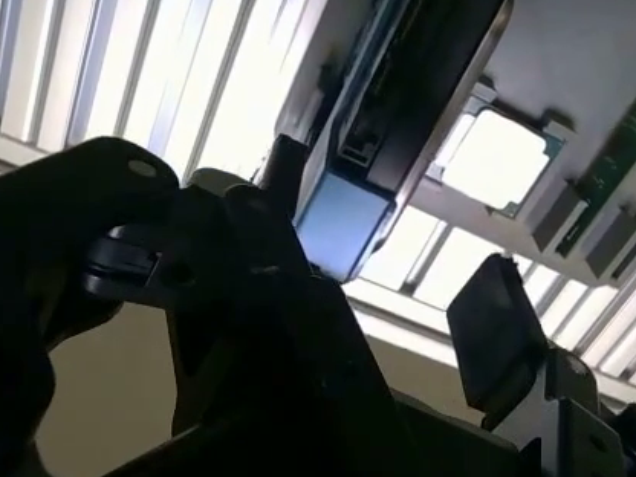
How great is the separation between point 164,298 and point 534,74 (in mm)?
240

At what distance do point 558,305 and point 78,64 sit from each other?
29.3 centimetres

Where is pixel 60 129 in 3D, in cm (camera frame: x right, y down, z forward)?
(-13.2, -5.6, 32.4)

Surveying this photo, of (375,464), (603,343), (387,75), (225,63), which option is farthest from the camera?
(603,343)

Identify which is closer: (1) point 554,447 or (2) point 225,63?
(1) point 554,447

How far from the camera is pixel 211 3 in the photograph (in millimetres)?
288

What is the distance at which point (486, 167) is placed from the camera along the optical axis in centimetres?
29.1

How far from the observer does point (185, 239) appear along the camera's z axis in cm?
9.8

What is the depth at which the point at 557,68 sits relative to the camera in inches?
10.97

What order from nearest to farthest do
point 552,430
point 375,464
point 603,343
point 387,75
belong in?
point 375,464, point 552,430, point 387,75, point 603,343

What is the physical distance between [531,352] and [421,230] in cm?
22.2

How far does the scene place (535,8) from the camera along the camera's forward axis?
268 mm

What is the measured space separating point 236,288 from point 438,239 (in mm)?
254

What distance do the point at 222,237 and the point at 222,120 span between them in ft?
0.733

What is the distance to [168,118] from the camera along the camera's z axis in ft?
1.040

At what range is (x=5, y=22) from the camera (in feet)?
0.989

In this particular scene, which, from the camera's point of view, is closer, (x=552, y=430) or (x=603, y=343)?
(x=552, y=430)

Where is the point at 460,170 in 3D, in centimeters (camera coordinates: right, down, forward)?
(7.1, -3.3, 29.3)

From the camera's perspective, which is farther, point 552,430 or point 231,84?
point 231,84

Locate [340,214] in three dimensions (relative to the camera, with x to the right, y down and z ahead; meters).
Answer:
(0.006, -0.006, 0.158)

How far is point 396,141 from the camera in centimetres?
15.1

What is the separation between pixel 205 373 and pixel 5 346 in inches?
1.40

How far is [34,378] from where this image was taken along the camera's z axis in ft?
0.208
